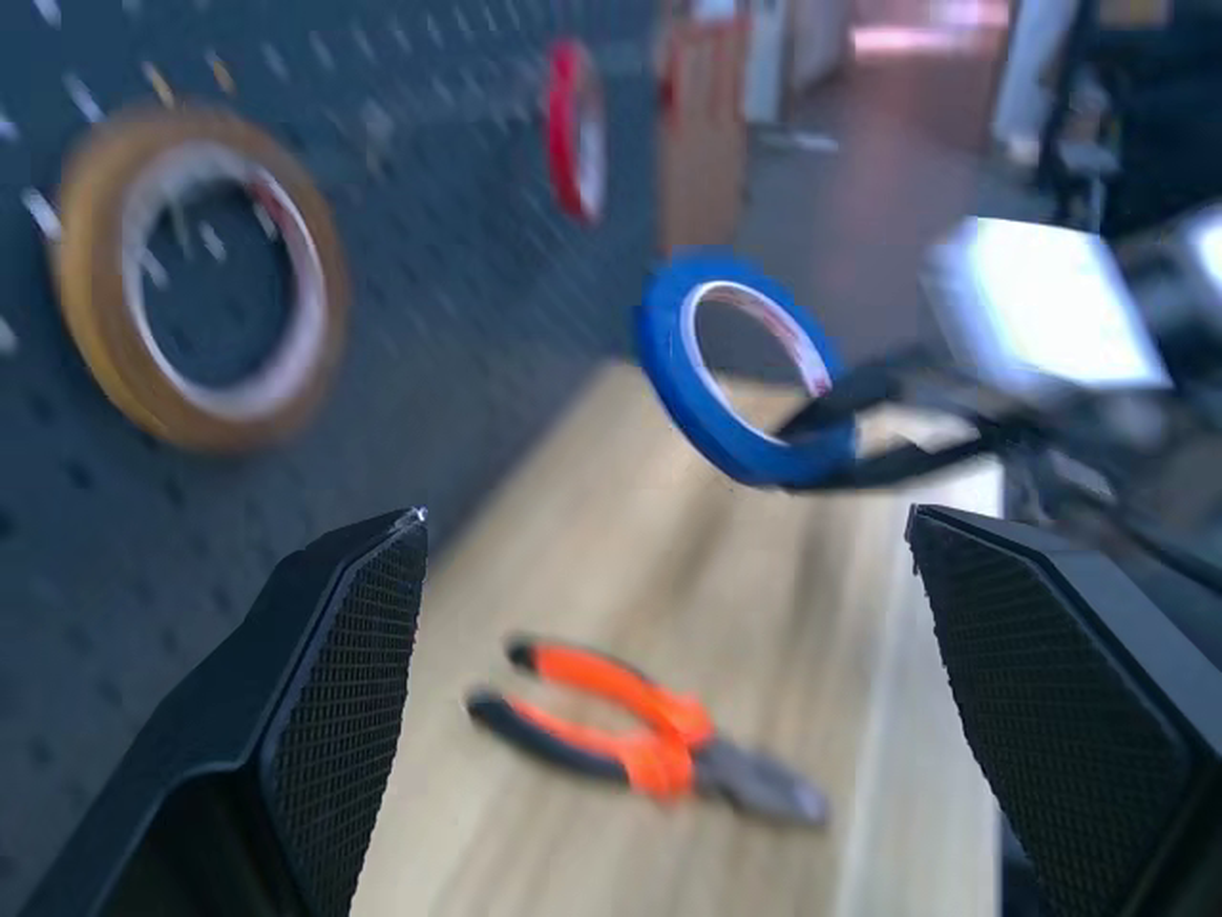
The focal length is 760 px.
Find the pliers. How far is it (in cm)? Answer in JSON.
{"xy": [669, 759], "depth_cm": 30.6}
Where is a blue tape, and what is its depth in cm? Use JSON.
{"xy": [749, 453], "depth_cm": 28.4}
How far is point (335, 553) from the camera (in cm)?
8.1
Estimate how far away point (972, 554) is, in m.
0.089
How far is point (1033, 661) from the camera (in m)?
0.076
